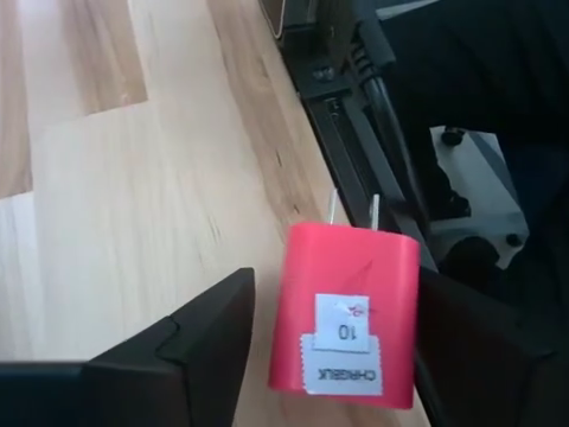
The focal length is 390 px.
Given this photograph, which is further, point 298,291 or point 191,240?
point 191,240

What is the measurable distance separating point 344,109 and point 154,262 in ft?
0.29

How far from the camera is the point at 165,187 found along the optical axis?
140mm

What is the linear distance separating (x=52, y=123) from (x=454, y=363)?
157 mm

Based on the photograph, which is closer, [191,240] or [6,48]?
[191,240]

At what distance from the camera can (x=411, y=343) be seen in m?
0.09

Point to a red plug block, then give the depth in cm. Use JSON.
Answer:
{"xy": [343, 313], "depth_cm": 9.0}

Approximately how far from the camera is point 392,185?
0.447 ft

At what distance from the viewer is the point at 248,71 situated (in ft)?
0.53

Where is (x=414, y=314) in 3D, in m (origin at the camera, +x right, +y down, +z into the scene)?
(0.032, 0.025, 0.092)

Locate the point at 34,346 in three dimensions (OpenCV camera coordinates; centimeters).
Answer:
(-7.6, 4.1, 11.8)

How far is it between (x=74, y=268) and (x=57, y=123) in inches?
2.33

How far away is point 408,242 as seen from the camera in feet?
0.31

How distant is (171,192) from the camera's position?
0.458 ft

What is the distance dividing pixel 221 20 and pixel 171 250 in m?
0.11

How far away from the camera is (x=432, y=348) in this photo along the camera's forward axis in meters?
0.09

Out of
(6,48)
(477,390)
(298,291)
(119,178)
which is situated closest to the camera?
(477,390)

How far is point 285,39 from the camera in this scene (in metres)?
0.15
